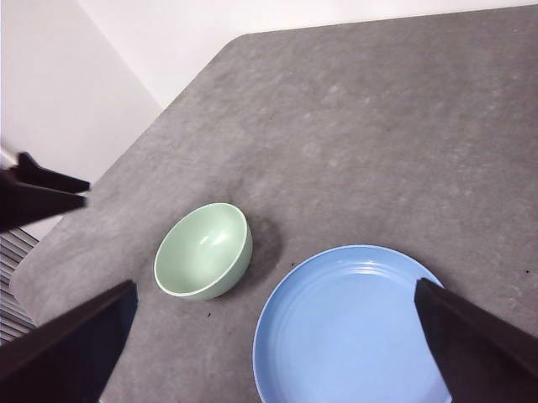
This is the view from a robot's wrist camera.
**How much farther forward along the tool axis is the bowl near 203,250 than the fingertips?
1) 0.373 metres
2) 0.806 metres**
1

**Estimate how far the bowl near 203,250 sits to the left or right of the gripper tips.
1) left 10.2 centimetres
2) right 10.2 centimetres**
1

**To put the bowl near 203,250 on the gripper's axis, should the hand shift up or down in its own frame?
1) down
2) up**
1

